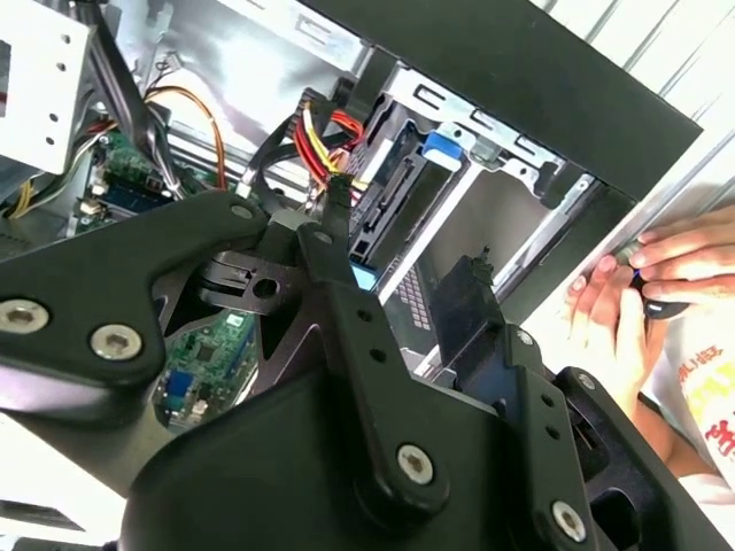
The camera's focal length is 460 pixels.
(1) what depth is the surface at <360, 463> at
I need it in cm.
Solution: It's roughly 6.4cm from the lens.
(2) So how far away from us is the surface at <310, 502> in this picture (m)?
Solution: Roughly 0.059m.
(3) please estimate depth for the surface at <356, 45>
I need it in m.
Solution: About 0.154m from the camera.
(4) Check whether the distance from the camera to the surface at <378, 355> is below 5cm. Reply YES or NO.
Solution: NO
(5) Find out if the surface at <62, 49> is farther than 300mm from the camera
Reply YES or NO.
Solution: NO
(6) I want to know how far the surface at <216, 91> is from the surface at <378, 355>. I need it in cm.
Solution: The distance is about 29.7cm.
